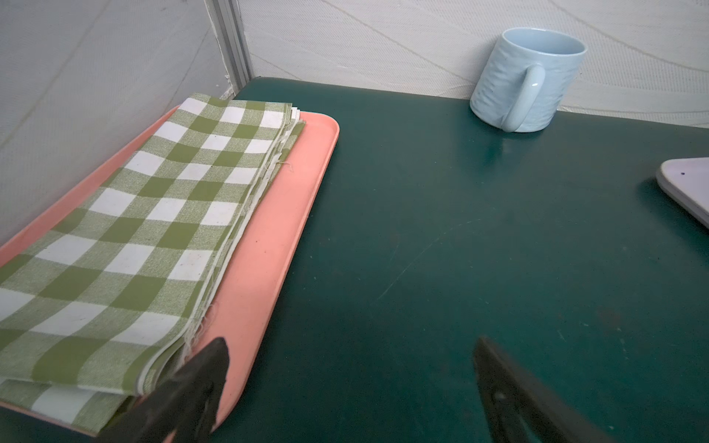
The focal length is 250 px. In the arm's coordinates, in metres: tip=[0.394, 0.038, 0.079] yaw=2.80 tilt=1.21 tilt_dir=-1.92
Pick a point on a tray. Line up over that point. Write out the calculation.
Tray: pixel (237, 317)
Spot straight below the gripper: (349, 390)
Offset right in the picture ≈ -0.076 m
Offset up in the picture ≈ 0.039 m
Picture right, in the arm's axes = (cos(yaw), sin(yaw)) = (cos(2.80), sin(2.80)) = (-0.942, 0.335)
Picture up, in the arm's axes = (-sin(yaw), cos(yaw)) = (-0.335, -0.942)
Move = offset right × picture right + offset up × picture up = -0.076 × (-0.942, 0.335) + 0.039 × (-0.335, -0.942) = (0.059, -0.062) m
Target = tip + move = (0.394, 0.038) + (0.059, -0.062) = (0.453, -0.024) m
Distance to move = √(0.059² + (-0.062)²) = 0.086 m
Lined up to begin with (within 0.02 m)? 0.086 ≥ 0.02, so no
